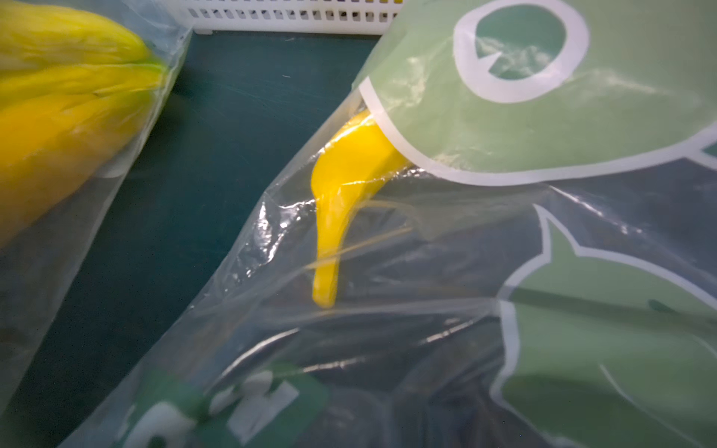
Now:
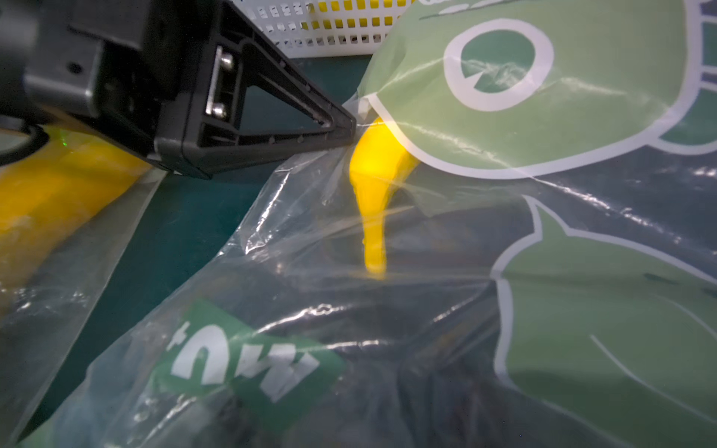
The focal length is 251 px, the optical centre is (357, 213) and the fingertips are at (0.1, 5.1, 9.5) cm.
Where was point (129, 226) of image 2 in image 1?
[83, 237]
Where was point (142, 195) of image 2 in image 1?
[100, 196]
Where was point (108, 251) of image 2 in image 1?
[58, 269]
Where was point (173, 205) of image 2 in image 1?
[140, 208]
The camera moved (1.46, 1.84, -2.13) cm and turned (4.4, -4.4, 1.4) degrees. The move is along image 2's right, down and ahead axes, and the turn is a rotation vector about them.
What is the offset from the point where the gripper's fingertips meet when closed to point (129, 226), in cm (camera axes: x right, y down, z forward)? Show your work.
Same point in image 1: (83, 237)
Lens distortion: small
Corrected for the turn = (83, 237) rotated by (-4.4, 4.4, -1.4) degrees = (120, 260)
Shift in y = 260 - 226 = 34 px
Pixels from centre = 260 - 213 = 47 px
Depth = (focal length * move down - pixels from centre * move ahead) / shift = (251 * 1.84 - 47 * (-2.13)) / 34 = (461.84 - (-100.11)) / 34 = 561.95 / 34 = 16.5 cm
Right of the camera = (x - centre x) * depth / focal length = (129 - 357) * 16.5 / 251 = -15.0 cm
Down from the camera = (y - centre y) * depth / focal length = (226 - 213) * 16.5 / 251 = 0.9 cm
From the fingertips = (right, down, depth) - fingertips = (-15.0, 0.9, 16.5) - (0.1, 5.1, 9.5) = (-15.1, -4.2, 7.0) cm
Between the fingers? no
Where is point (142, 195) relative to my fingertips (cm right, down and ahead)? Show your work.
Same point in image 1: (100, 196)
Lens distortion: small
Corrected for the turn = (100, 196) rotated by (-4.4, 4.4, -1.4) degrees = (137, 221)
Shift in y = 221 - 195 = 26 px
Pixels from centre = 221 - 213 = 8 px
Depth = (focal length * move down - pixels from centre * move ahead) / shift = (251 * 1.84 - 8 * (-2.13)) / 26 = (461.84 - (-17.04)) / 26 = 478.88 / 26 = 18.4 cm
Right of the camera = (x - centre x) * depth / focal length = (142 - 357) * 18.4 / 251 = -15.8 cm
Down from the camera = (y - centre y) * depth / focal length = (195 - 213) * 18.4 / 251 = -1.3 cm
From the fingertips = (right, down, depth) - fingertips = (-15.8, -1.3, 18.4) - (0.1, 5.1, 9.5) = (-15.9, -6.4, 8.9) cm
Between the fingers? no
